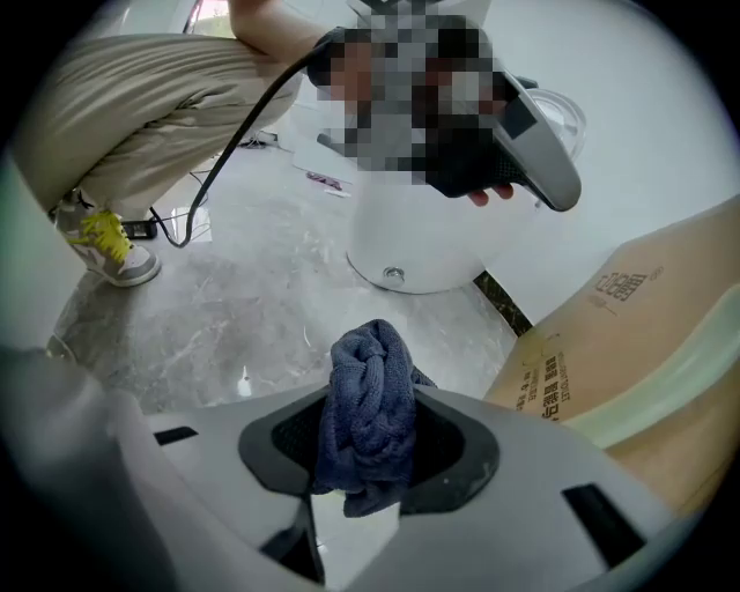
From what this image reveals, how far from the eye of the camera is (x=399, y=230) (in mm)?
346

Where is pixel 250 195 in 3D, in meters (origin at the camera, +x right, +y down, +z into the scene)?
(-0.451, -0.374, 0.513)

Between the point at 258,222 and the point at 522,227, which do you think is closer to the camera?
the point at 258,222

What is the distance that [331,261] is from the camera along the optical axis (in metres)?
0.460

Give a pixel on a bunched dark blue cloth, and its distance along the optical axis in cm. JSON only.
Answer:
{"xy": [370, 394], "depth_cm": 8.2}

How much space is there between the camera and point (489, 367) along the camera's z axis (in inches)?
18.15

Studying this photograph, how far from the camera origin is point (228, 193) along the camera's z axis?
1.543ft

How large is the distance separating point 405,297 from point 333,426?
441mm

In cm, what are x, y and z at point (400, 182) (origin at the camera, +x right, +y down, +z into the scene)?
(5.2, -21.1, 28.4)

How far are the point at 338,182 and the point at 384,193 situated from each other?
0.948 meters

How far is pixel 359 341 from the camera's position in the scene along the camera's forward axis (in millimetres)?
104

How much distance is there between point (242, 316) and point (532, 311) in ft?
3.463

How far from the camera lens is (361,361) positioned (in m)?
0.097

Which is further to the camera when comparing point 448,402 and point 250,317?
point 250,317

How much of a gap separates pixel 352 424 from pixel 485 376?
512mm

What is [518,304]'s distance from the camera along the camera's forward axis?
0.702 metres

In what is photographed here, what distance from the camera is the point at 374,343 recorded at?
10.2cm

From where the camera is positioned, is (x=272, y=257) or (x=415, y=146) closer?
(x=415, y=146)

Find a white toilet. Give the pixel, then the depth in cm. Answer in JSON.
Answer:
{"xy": [429, 231], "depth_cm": 33.9}
